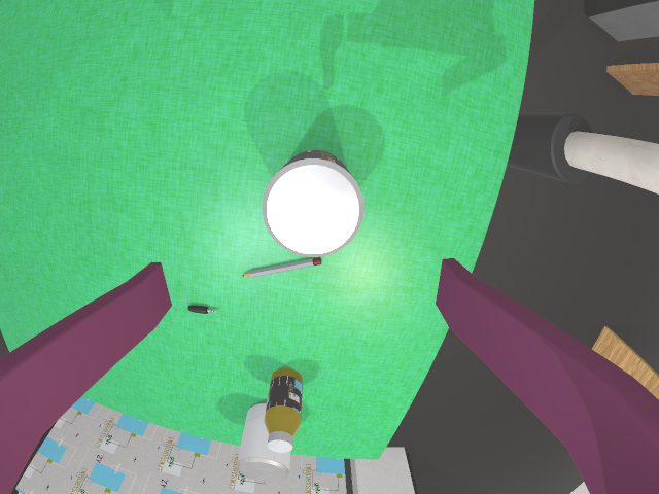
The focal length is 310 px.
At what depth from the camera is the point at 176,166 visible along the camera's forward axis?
30.7cm

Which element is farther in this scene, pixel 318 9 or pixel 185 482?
pixel 185 482

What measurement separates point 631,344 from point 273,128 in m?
2.646

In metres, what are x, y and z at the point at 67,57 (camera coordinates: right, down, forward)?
(-0.333, -0.242, 0.243)

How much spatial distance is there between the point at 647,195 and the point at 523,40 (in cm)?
165.4

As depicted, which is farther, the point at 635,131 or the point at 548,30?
the point at 635,131

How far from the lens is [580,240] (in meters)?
1.104

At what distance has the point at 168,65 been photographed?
0.871ft

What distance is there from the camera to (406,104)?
0.959 feet

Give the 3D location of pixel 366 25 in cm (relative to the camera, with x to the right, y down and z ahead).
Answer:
(3.7, -22.6, 26.1)

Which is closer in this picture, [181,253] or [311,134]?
[311,134]

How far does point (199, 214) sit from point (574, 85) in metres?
1.389

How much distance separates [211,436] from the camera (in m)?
0.475

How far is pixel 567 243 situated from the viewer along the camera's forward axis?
3.632ft

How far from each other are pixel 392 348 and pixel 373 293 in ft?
0.307

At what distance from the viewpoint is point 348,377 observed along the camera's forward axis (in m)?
0.419

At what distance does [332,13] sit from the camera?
0.255 metres
